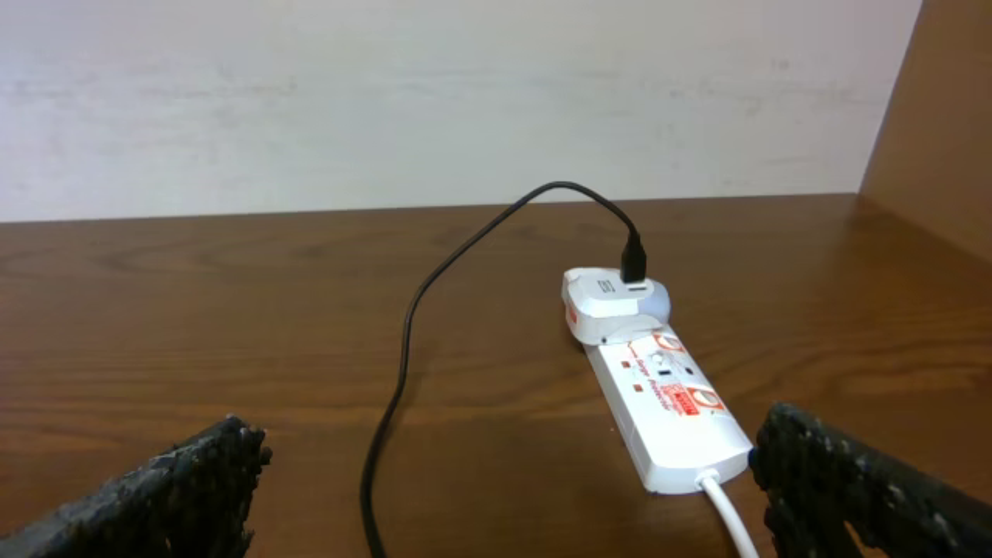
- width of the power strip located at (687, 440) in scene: 6.3 cm
